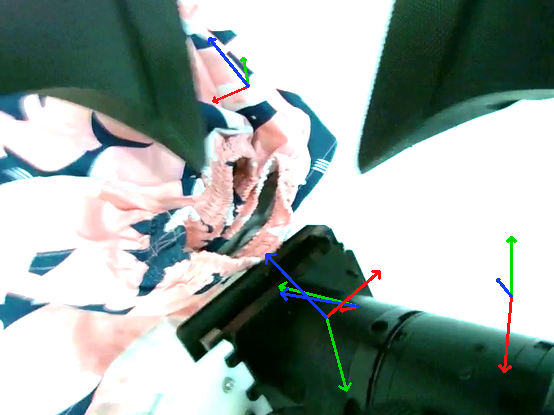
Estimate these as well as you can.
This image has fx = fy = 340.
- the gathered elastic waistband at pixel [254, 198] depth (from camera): 240 mm
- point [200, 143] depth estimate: 137 mm
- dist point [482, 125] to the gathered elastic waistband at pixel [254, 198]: 246 mm
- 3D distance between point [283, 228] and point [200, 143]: 107 mm
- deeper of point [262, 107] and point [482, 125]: point [482, 125]
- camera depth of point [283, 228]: 229 mm
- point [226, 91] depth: 250 mm
